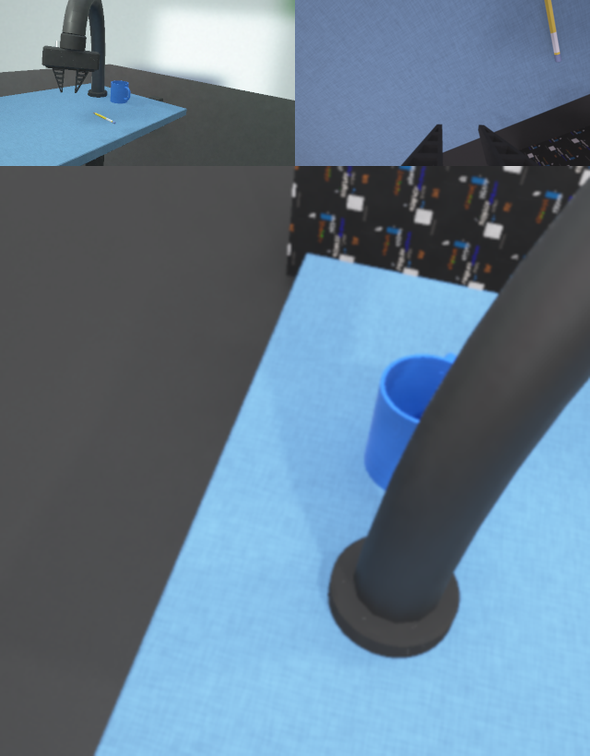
The pencil seen at <552, 30> is at a depth of 20 cm.
Relative to the camera, the point at <534, 6> sits at a depth of 19 cm.
Between the point at <454, 22> and the point at <336, 83>, the one lying at greater depth is the point at <336, 83>.
With the point at <437, 45> set to zero depth, the point at <311, 79> sits at 4 cm.
The depth at the point at <385, 25> is 22 cm.
The point at <362, 56> is at a depth of 24 cm.
